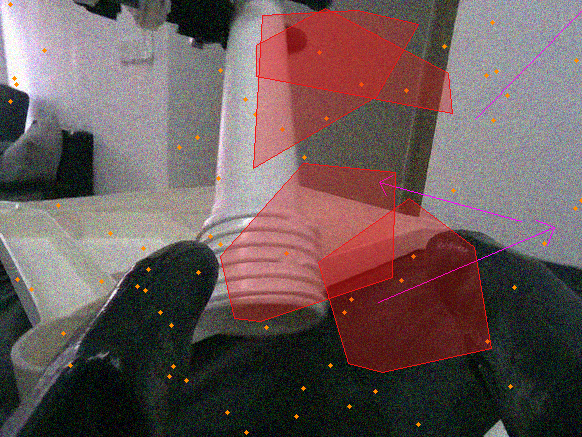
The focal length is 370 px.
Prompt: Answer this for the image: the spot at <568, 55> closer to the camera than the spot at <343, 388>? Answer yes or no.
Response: no

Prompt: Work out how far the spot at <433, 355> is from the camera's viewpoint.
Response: 24.0 cm

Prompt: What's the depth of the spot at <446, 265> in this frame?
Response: 8.8 cm

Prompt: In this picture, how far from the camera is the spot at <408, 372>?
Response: 21.8 cm

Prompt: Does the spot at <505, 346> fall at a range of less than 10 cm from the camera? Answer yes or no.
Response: yes

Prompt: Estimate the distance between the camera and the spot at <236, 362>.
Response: 20.6 cm

